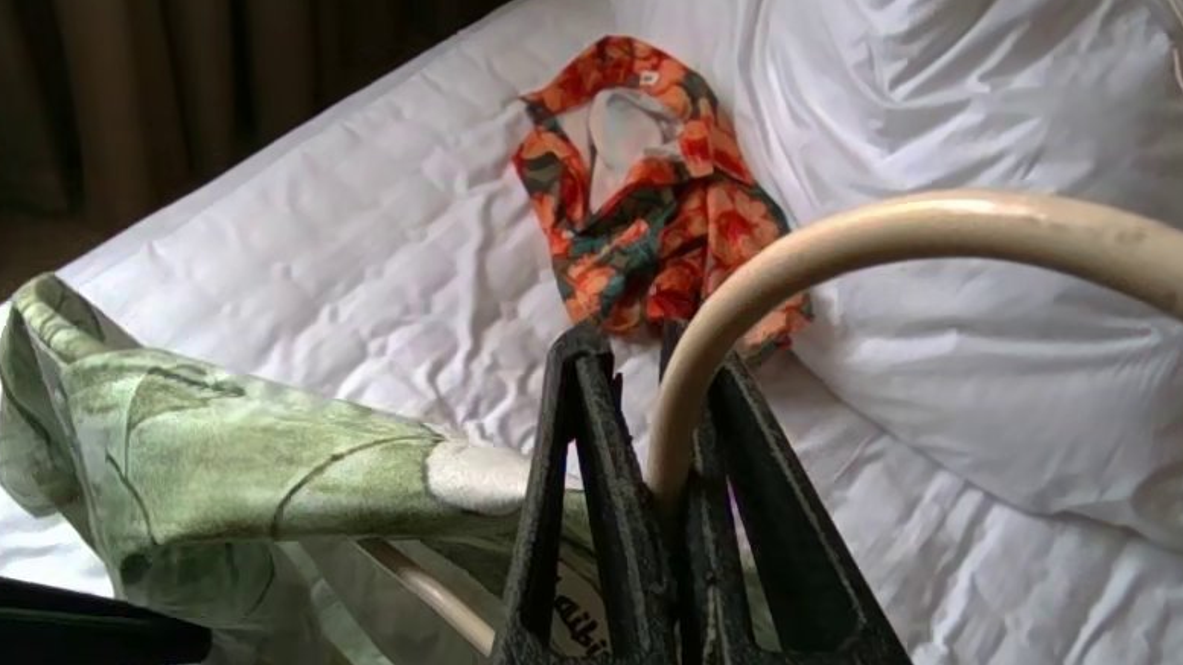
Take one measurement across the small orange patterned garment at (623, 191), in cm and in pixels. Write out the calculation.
Actual span ≈ 22.3 cm
Edges: (547, 236), (731, 129)
Apparent span = sqrt((731 - 547)^2 + (236 - 129)^2) = 213 px
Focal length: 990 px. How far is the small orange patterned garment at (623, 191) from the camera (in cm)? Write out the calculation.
Distance = focal length * actual span / apparent span = 990 * 22.3 / 213 = 103.6 cm
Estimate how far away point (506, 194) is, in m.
1.084
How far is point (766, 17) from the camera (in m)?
1.053
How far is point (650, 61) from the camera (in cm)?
110.3
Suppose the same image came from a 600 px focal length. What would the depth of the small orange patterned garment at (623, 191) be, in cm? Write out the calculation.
Distance = focal length * actual span / apparent span = 600 * 22.3 / 213 = 62.8 cm
